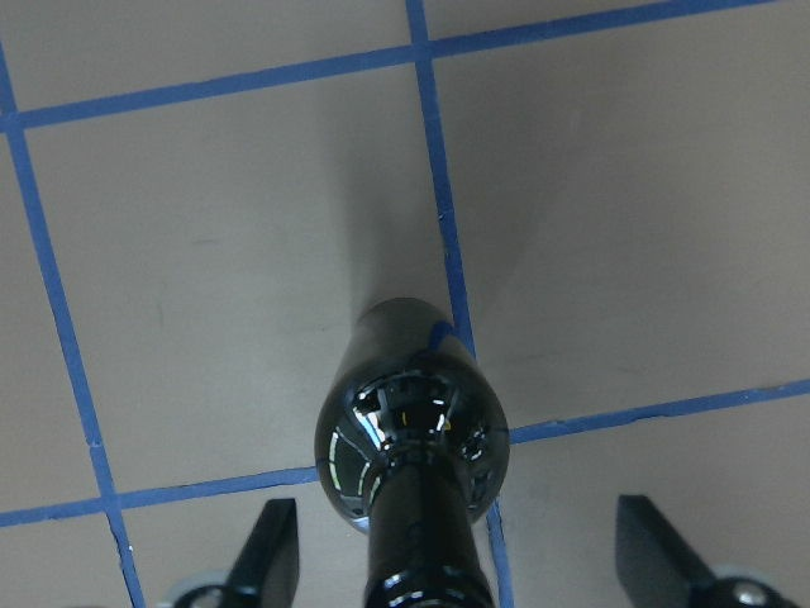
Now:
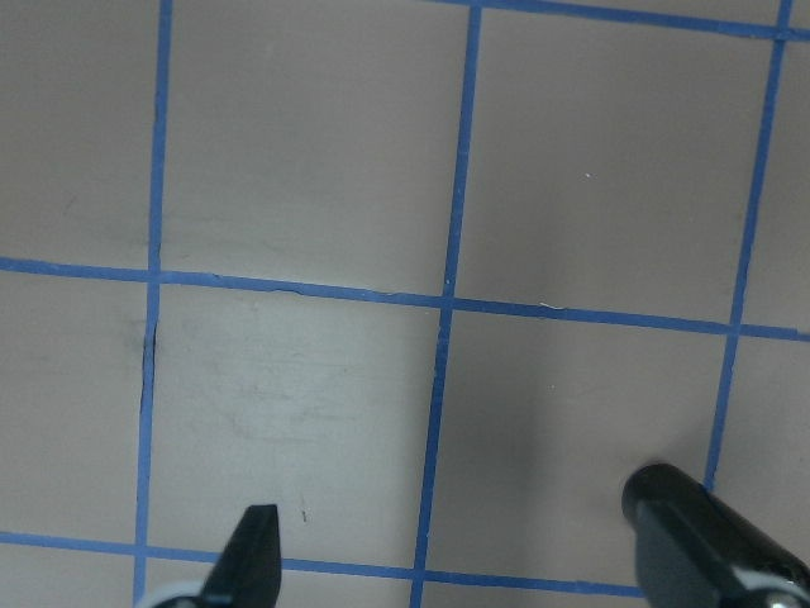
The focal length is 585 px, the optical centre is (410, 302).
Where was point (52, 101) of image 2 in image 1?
[311, 265]
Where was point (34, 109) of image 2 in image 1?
[291, 280]
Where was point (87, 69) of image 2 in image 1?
[347, 211]
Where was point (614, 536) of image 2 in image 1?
out of view
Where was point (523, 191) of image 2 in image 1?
out of view
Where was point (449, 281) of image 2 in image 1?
out of view
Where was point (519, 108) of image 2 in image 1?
out of view
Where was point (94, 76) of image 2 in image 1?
[357, 219]
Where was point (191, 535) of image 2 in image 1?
out of view
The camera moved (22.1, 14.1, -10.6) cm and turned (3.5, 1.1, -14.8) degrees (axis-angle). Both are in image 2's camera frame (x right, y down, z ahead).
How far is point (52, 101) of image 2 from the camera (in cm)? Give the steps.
Same point in image 1: (311, 265)
Lens distortion: small
With the camera's turn undone = (311, 265) rotated by (-3.5, -1.1, 14.8) degrees = (308, 275)
Parallax in x = 308 - 52 = 256 px
Pixels from centre = 308 - 410 = -102 px
Depth = (focal length * move right - pixels from centre * move ahead) / parallax = (585 * 22.1 - (-102) * (-10.6)) / 256 = (12928.5 - 1081.2) / 256 = 11847.3 / 256 = 46.3 cm
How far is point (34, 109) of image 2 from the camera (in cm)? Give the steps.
Same point in image 1: (291, 280)
Lens distortion: small
With the camera's turn undone = (291, 280) rotated by (-3.5, -1.1, 14.8) degrees = (285, 284)
Parallax in x = 285 - 34 = 251 px
Pixels from centre = 285 - 410 = -125 px
Depth = (focal length * move right - pixels from centre * move ahead) / parallax = (585 * 22.1 - (-125) * (-10.6)) / 251 = (12928.5 - 1325) / 251 = 11603.5 / 251 = 46.2 cm
